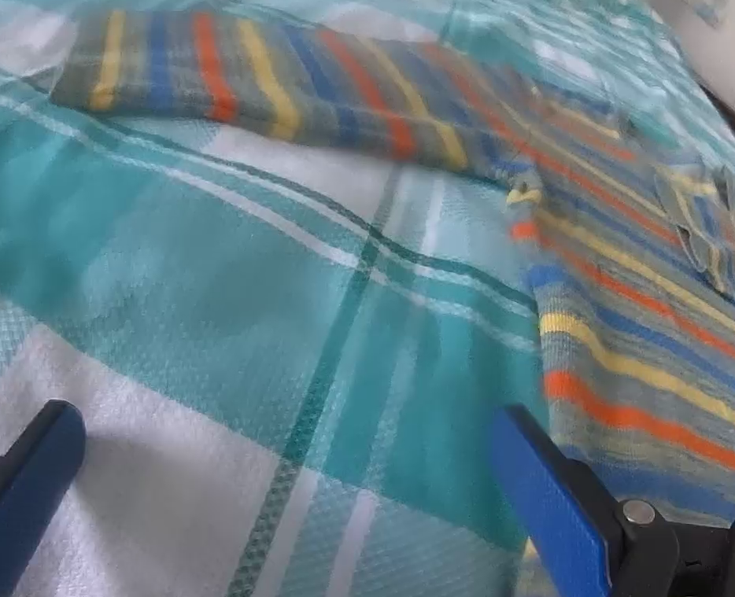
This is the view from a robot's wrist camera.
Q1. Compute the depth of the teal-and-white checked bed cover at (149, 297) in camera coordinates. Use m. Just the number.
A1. 0.13

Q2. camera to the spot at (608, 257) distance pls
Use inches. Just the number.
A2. 9

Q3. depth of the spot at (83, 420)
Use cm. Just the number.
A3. 10

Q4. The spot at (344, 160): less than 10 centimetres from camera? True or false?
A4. False

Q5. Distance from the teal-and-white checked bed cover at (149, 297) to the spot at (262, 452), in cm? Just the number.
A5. 6

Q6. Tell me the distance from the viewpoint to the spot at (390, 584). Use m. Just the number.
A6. 0.11

